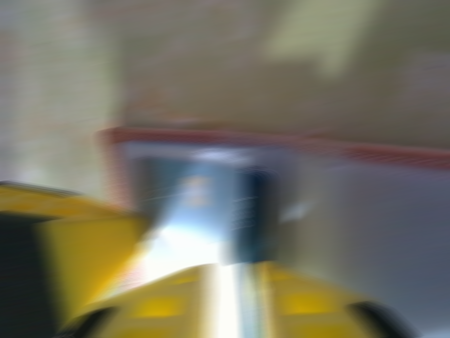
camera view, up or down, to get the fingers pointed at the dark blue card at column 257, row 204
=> up
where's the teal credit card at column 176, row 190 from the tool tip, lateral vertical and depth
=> 2.2cm left, 2.0cm up, 2.5cm forward
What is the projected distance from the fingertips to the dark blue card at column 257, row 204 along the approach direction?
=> ~1.0cm
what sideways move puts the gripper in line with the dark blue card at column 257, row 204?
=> 0.9cm right
